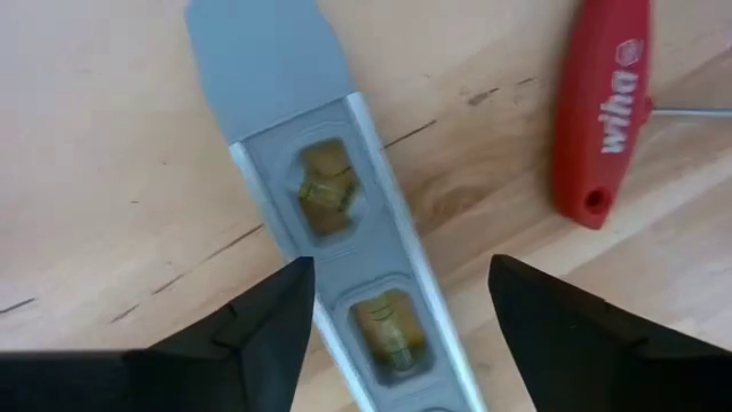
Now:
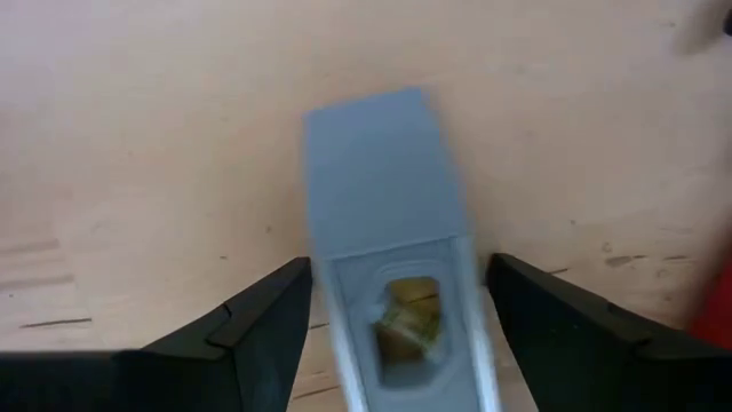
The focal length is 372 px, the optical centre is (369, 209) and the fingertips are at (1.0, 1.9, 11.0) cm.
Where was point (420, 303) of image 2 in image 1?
[338, 177]
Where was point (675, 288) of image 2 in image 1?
[534, 109]
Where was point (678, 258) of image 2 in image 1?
[527, 81]
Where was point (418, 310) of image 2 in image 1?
[336, 184]
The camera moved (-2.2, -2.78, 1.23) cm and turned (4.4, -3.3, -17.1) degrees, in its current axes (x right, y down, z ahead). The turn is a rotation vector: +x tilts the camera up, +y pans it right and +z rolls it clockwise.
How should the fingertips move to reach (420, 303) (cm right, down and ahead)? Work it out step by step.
Same point in image 1: (338, 177)
Lens distortion: small
Without the rotation = (338, 177) rotated by (-4.4, 3.3, 17.1) degrees = (366, 201)
Parallax in y = 201 - 303 = -102 px
Pixels from centre = 201 - 209 = -8 px
Depth = (focal length × move down - pixels from centre × move ahead) / parallax = (372 × (-2.78) - (-8) × 1.23) / (-102) = (-1034.16 - (-9.84)) / (-102) = -1024.32 / (-102) = 10.0 cm
Right of the camera = (x - centre x) × depth / focal length = (420 - 369) × 10.0 / 372 = 1.4 cm
Down from the camera = (y - centre y) × depth / focal length = (303 - 209) × 10.0 / 372 = 2.5 cm
Offset = (right, down, depth) - fingertips = (1.4, 2.5, 10.0) - (1.0, 1.9, 11.0) = (0.4, 0.6, -1.0) cm
Between the fingers? yes
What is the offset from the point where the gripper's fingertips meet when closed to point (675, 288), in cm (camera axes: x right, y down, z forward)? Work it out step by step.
Same point in image 1: (534, 109)
Lens distortion: small
Without the rotation = (534, 109) rotated by (-4.4, 3.3, 17.1) degrees = (576, 193)
Parallax in x = 576 - 675 = -99 px
Pixels from centre = 576 - 369 = 207 px
Depth = (focal length × move right - pixels from centre × move ahead) / parallax = (372 × (-2.2) - 207 × 1.23) / (-99) = (-818.4 - 254.61) / (-99) = -1073.01 / (-99) = 10.8 cm
Right of the camera = (x - centre x) × depth / focal length = (675 - 369) × 10.8 / 372 = 8.9 cm
Down from the camera = (y - centre y) × depth / focal length = (288 - 209) × 10.8 / 372 = 2.3 cm
Offset = (right, down, depth) - fingertips = (8.9, 2.3, 10.8) - (1.0, 1.9, 11.0) = (7.9, 0.4, -0.2) cm
Between the fingers? no
